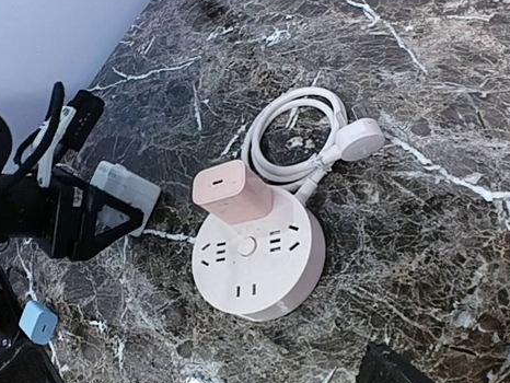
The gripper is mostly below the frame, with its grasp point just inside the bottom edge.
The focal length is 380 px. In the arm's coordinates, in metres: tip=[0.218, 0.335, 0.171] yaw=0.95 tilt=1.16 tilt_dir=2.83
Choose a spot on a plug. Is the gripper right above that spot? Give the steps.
Plug: at (227, 188)
Spot straight below the gripper: (350, 381)
Offset right in the picture ≈ -0.046 m
Offset up in the picture ≈ 0.127 m
Picture right, in the arm's axes = (cos(yaw), sin(yaw)) = (cos(0.95), sin(0.95)) = (0.582, 0.813)
Picture up, in the arm's axes = (-sin(yaw), cos(yaw)) = (-0.813, 0.582)
Move = offset right × picture right + offset up × picture up = -0.046 × (0.582, 0.813) + 0.127 × (-0.813, 0.582) = (-0.130, 0.037) m
Target = tip + move = (0.218, 0.335) + (-0.130, 0.037) = (0.088, 0.372) m
Distance to move = √((-0.130)² + 0.037²) = 0.135 m
Lined up (within 0.02 m)? 0.135 ≥ 0.02, so no
